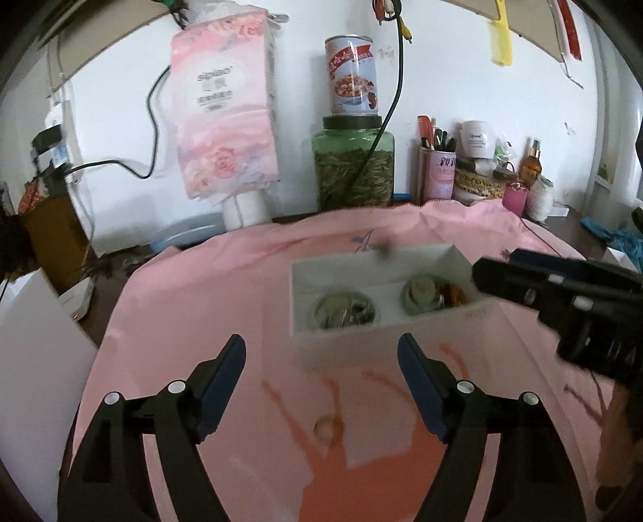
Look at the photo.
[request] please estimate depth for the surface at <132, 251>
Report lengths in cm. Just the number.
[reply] 40.5
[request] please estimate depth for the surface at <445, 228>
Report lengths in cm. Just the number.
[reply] 35.5
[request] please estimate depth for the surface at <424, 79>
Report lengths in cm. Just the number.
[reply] 30.1
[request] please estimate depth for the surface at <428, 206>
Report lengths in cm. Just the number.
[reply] 37.4
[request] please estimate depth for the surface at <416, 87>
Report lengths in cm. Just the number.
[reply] 31.1
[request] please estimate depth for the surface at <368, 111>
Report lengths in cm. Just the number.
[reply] 26.6
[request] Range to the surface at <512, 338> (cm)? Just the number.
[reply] 19.2
